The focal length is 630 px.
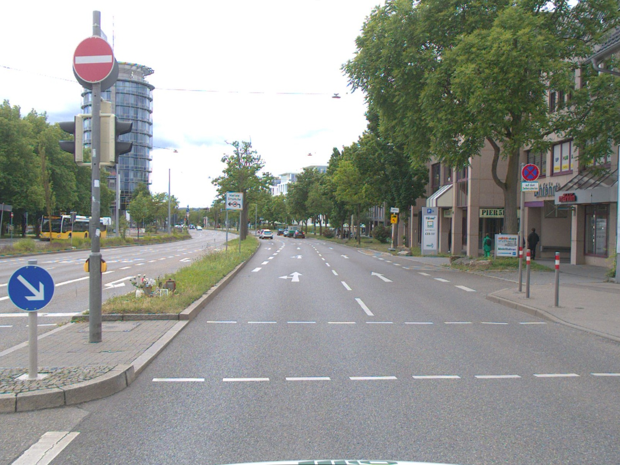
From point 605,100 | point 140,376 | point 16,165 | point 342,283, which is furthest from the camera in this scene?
point 16,165

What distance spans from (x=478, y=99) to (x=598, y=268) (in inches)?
408

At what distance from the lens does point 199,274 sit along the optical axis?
1944 cm

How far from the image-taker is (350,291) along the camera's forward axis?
16498 millimetres

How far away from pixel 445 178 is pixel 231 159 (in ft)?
127

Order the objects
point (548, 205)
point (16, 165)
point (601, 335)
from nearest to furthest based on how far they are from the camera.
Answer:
1. point (601, 335)
2. point (548, 205)
3. point (16, 165)

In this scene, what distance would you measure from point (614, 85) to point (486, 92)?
436cm

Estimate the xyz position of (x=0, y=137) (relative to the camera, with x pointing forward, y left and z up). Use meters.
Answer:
(73.22, 36.04, 10.53)

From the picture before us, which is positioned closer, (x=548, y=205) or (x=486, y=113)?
(x=486, y=113)

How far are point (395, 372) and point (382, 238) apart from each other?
210 ft

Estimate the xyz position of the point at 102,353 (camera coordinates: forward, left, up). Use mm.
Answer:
(7582, 2505, -1389)

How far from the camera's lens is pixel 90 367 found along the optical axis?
6.10m

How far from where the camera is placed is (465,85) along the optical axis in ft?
74.0

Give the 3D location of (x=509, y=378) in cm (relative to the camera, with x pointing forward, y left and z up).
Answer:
(664, -212, -148)

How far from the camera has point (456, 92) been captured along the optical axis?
74.8 ft

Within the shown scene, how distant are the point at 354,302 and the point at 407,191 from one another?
32.8 metres

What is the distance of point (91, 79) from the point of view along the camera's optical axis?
8.41 metres

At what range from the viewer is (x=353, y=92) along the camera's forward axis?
27351 mm

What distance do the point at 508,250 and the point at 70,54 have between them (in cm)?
2169

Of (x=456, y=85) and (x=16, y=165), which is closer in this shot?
(x=456, y=85)

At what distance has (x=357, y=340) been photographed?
9.05 metres

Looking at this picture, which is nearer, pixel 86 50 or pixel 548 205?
pixel 86 50

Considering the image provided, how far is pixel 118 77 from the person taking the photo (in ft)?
28.3
